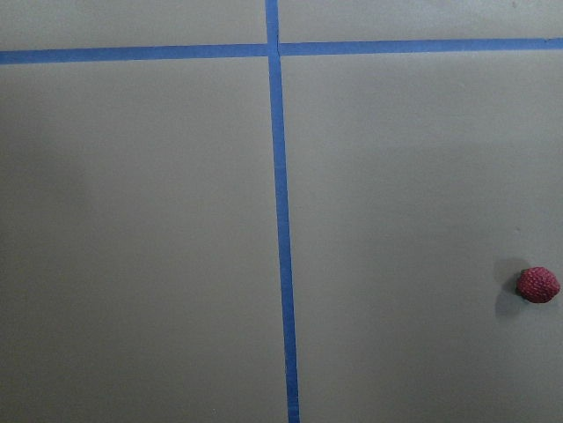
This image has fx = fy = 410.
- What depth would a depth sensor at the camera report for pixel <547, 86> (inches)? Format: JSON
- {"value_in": 13.7}
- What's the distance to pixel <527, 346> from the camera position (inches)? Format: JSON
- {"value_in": 14.4}
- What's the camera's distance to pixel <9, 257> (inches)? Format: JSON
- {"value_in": 12.6}
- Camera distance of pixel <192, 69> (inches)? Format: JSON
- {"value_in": 12.7}
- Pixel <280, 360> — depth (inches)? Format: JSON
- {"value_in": 13.7}
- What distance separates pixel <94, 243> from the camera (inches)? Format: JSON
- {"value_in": 12.8}
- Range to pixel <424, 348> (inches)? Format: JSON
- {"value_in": 14.1}
